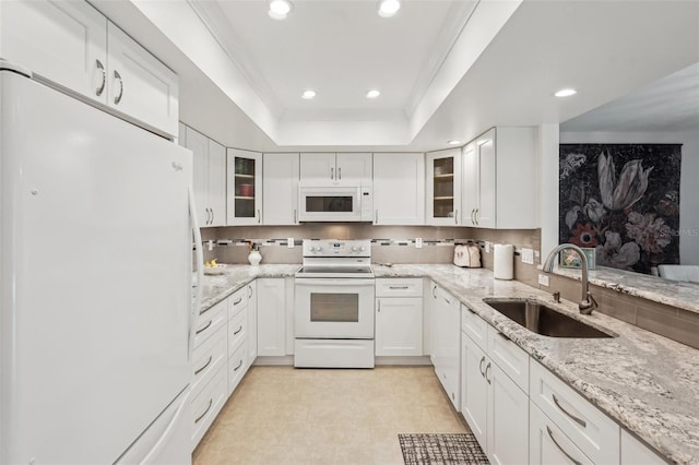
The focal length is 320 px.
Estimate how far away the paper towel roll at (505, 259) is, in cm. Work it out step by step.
Endpoints: (503, 244), (503, 280)
Real size: about 30.5 cm
Size in pixels = 280 - 244 = 36 px
Depth = focal length * real size / size in pixels = 320 * 30.5 / 36 = 271.1 cm
